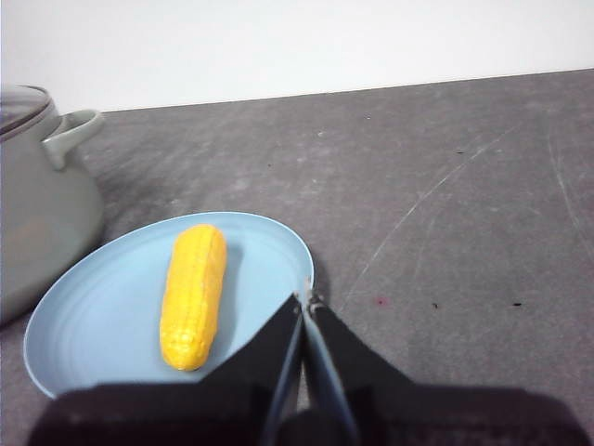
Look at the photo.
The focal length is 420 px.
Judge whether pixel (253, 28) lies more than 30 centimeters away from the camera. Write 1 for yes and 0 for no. 1
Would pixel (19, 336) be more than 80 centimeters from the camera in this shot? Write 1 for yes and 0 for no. 0
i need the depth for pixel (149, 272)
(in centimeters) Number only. 34.9
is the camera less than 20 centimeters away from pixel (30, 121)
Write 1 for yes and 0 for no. 0
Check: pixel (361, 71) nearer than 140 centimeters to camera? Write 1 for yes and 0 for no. 1
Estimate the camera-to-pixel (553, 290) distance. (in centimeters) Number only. 28.6
